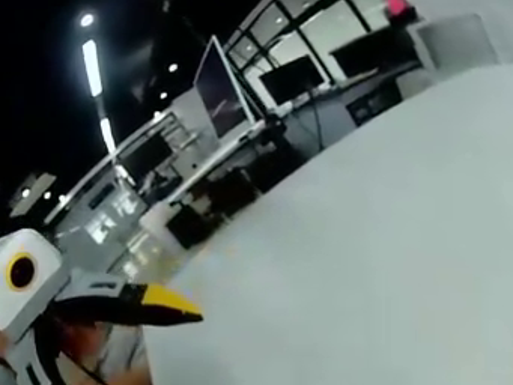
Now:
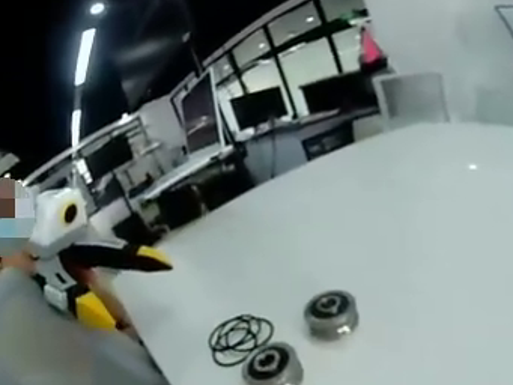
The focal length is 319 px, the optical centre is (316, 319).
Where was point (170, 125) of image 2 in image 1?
[202, 115]
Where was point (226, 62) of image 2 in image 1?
[247, 43]
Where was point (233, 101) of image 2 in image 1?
[263, 78]
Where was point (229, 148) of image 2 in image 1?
[260, 125]
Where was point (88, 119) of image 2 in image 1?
[118, 125]
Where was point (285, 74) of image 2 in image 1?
[311, 43]
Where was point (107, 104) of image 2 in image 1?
[128, 109]
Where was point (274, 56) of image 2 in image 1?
[295, 28]
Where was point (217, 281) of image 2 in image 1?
[258, 336]
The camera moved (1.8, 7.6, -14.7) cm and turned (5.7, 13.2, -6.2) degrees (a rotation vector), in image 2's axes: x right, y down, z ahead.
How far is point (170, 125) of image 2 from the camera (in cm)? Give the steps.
In image 1: (202, 115)
Lens distortion: too large to triangulate
Depth ≈ 380.9 cm
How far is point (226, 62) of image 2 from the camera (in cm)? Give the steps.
In image 1: (247, 43)
Lens distortion: too large to triangulate
Depth ≈ 320.2 cm
